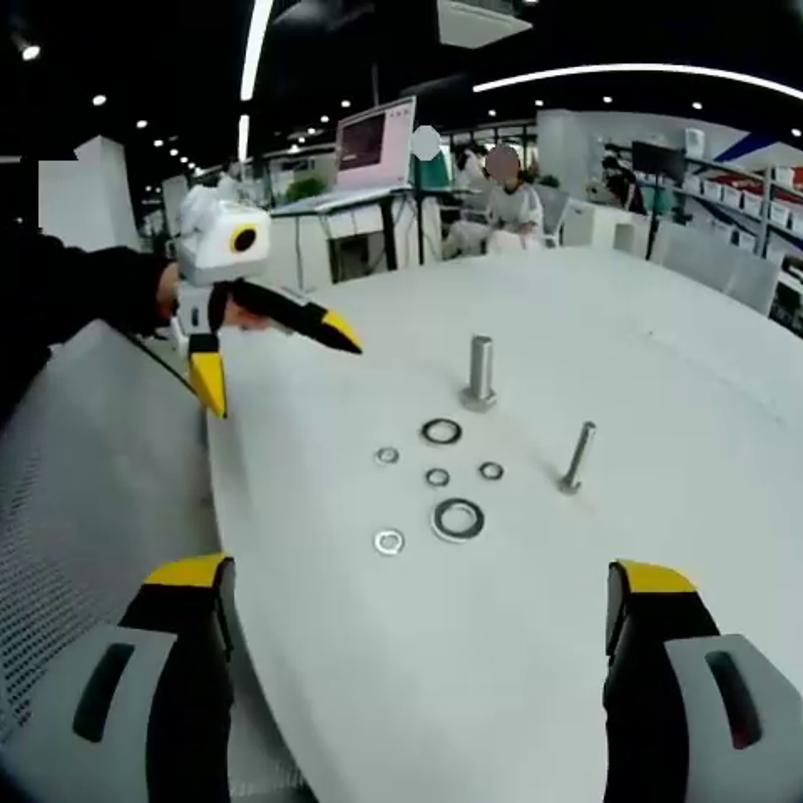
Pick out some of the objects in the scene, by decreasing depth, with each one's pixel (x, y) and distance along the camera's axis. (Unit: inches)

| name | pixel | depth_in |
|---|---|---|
| green potted plant | [306, 186] | 107.4 |
| white mesh chair | [556, 203] | 88.8 |
| computer monitor | [373, 144] | 28.7 |
| silver metal bolt | [479, 395] | 12.3 |
| metal washer | [491, 470] | 10.2 |
| metal washer | [435, 477] | 10.2 |
| silver metal bolt | [569, 484] | 9.2 |
| metal washer | [388, 542] | 8.5 |

